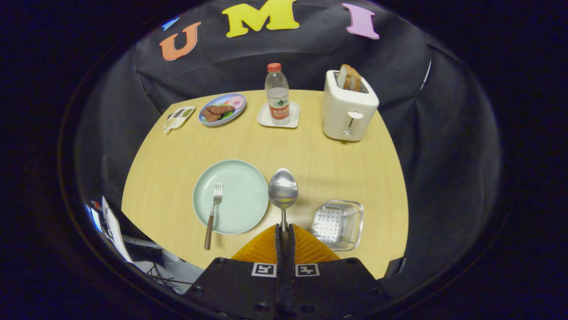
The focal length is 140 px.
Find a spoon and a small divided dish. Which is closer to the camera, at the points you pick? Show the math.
Spoon: pixel (283, 190), depth ≈ 15.8 cm
Small divided dish: pixel (178, 117), depth ≈ 49.7 cm
Comparison: 15.8 < 49.7
Answer: spoon
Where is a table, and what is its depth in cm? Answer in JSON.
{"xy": [311, 155], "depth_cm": 38.8}
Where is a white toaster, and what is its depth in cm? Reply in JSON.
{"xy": [348, 111], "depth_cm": 29.7}
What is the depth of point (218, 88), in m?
0.646
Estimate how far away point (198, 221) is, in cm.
29.2
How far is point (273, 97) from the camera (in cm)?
33.6
